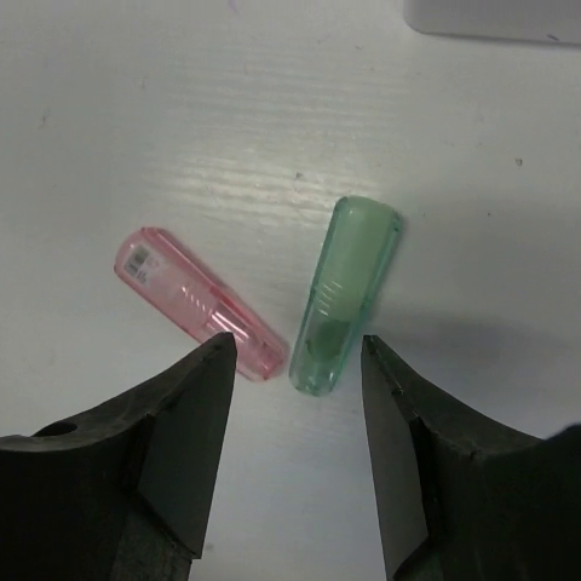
Query: How long is the pink marker physically? Answer in a sentence.
Result: I'd guess 3.4 in.
Query: What is the depth value of the pink marker? Tell me briefly.
Result: Close to 7.8 in.
Query: How wide is the pink marker, for grasping purposes? Tell me briefly.
Result: Around 1.0 in, I'd say.
